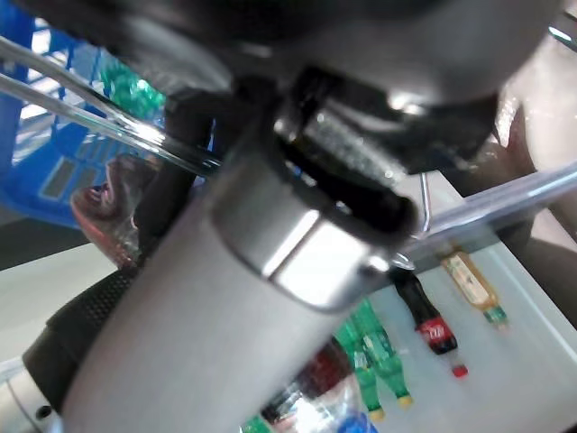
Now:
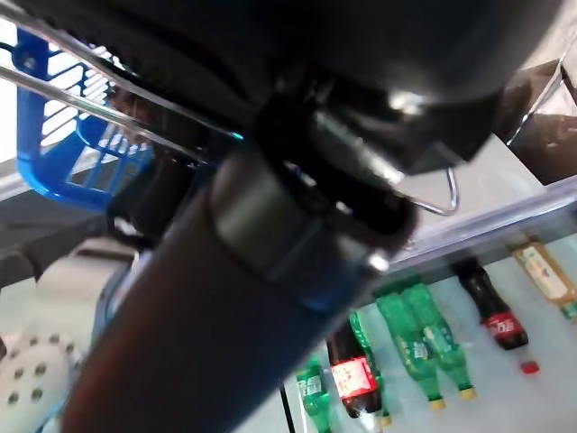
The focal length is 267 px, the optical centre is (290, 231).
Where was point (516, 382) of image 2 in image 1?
[448, 386]
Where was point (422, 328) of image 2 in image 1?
[362, 337]
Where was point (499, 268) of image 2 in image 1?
[430, 276]
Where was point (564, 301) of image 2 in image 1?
[486, 306]
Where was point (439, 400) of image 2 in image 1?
[379, 410]
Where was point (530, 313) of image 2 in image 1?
[458, 318]
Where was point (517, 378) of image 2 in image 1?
[449, 381]
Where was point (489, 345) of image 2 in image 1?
[423, 351]
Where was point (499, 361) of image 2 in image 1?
[433, 365]
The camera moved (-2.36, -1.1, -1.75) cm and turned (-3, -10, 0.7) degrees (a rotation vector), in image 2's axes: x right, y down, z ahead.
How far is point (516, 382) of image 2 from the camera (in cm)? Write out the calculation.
Match in image 1: (448, 386)
Lens distortion: small
Corrected for the turn = (448, 386) rotated by (3, 10, -0.7) degrees = (515, 384)
Disparity in y = 384 - 382 = 2 px, too small to triangulate
Depth ≈ 49.3 cm
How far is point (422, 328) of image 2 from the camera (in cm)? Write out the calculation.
Match in image 1: (362, 337)
Lens distortion: small
Corrected for the turn = (362, 337) rotated by (3, 10, -0.7) degrees = (414, 326)
Disparity in x = 414 - 422 = -8 px, too small to triangulate
Depth ≈ 52.9 cm
